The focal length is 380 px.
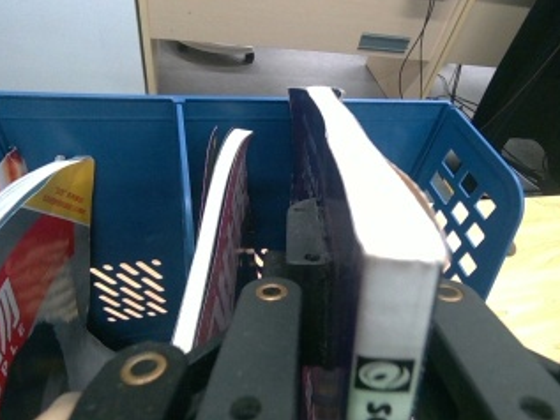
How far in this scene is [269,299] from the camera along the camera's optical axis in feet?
0.23

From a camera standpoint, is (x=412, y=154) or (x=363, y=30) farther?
(x=363, y=30)

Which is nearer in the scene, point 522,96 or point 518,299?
point 518,299

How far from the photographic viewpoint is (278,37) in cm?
142.1

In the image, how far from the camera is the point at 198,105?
0.20 meters

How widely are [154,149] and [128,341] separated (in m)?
0.23

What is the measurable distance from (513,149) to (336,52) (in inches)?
36.89

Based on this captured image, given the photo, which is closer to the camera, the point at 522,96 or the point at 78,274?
the point at 78,274

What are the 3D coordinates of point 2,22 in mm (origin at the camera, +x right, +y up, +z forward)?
(-846, 575, 1195)

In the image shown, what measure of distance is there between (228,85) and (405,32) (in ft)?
2.67

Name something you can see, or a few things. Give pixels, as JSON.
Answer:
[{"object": "magazine", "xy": [382, 255]}]

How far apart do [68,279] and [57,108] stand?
4.09 inches

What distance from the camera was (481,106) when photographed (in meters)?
1.54

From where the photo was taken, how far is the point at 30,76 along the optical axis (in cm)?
133.5

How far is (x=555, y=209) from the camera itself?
2.074ft

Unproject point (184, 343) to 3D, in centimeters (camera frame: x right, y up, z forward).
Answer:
(-2.5, -3.6, 10.3)

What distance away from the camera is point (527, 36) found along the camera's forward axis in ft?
4.31

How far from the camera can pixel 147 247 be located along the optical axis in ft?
0.88
